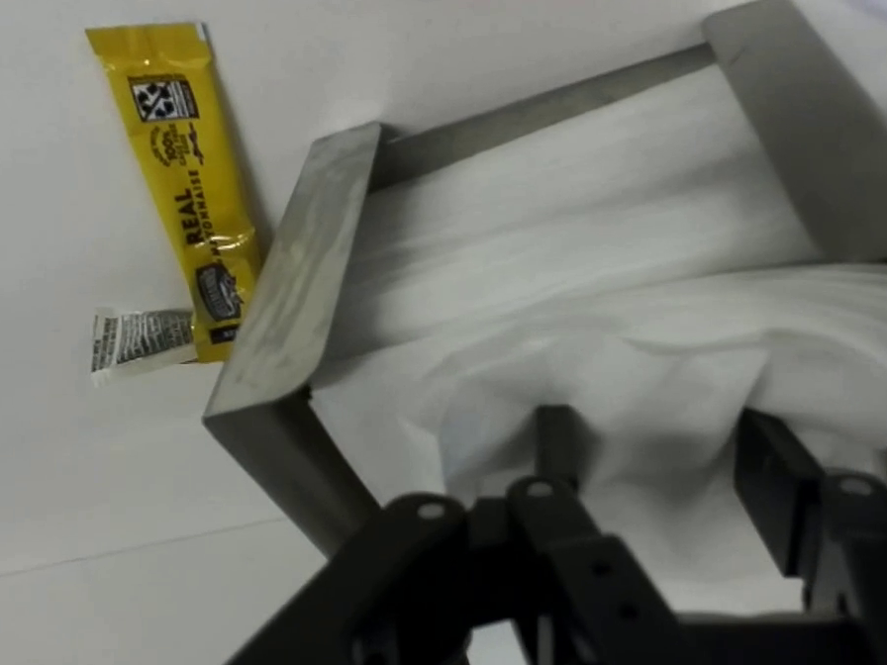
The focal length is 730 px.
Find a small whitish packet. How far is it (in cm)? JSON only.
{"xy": [141, 339], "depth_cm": 24.1}
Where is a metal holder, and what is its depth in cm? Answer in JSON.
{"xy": [294, 282], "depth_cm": 16.3}
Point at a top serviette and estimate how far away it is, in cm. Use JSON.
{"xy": [670, 380], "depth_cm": 14.7}
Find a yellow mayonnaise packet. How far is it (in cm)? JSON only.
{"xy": [186, 188], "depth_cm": 21.5}
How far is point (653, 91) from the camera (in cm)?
19.6
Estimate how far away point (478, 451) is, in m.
0.154
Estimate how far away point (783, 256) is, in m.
0.139
